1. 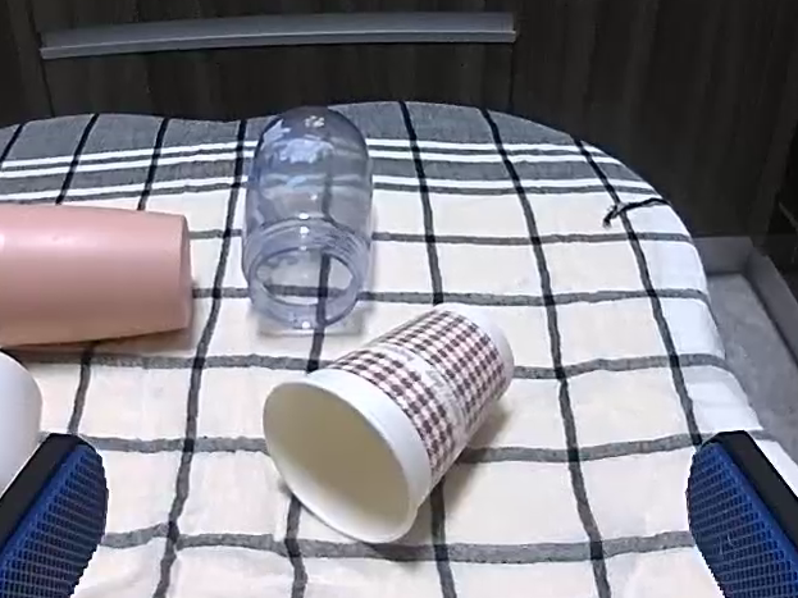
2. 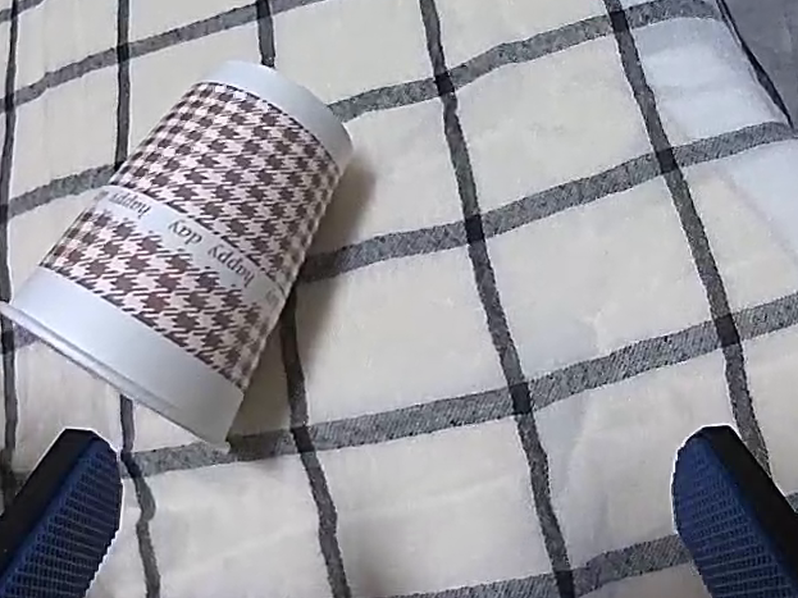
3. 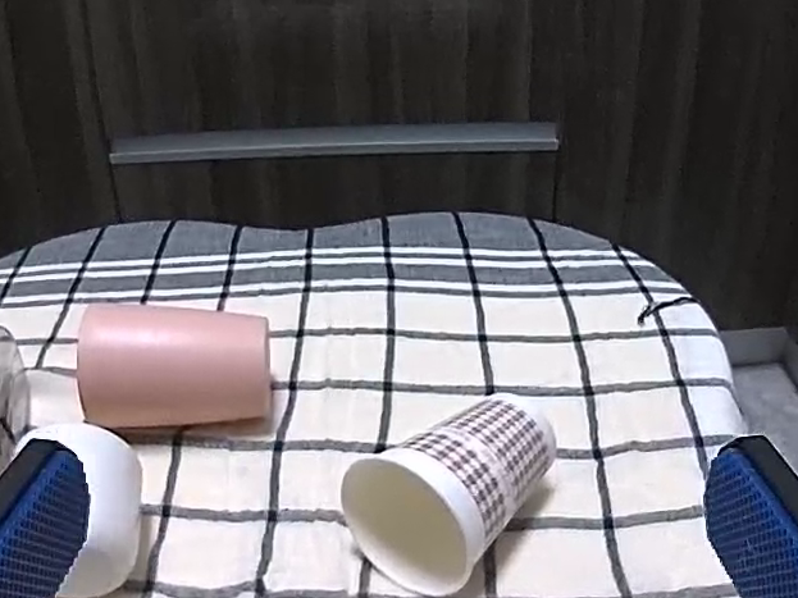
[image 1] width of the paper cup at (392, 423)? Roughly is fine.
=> Roughly 6 cm
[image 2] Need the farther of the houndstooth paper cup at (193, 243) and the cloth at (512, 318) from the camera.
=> The cloth
